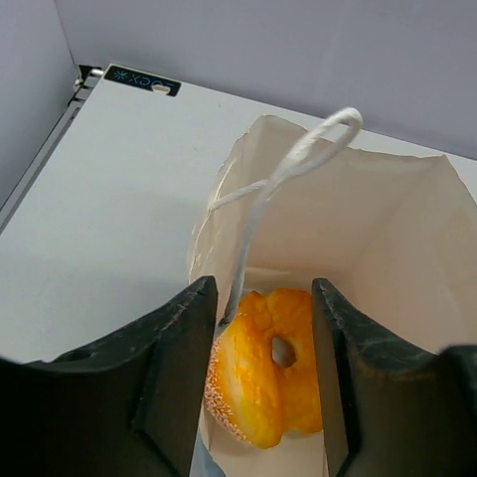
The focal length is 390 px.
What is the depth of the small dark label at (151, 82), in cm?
59.8
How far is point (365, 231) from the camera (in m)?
0.31
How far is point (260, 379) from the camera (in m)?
0.32
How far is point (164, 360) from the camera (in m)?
0.09
